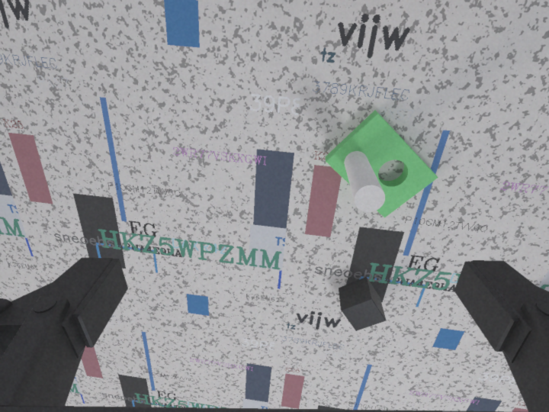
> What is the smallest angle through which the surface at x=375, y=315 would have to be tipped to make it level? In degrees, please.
0
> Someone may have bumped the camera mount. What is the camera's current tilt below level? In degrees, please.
62
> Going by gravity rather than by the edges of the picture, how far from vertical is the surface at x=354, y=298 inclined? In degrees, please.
0
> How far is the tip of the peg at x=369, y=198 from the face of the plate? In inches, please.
2
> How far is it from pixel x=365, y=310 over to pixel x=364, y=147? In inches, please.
5
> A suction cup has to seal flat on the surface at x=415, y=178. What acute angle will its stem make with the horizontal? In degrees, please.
90
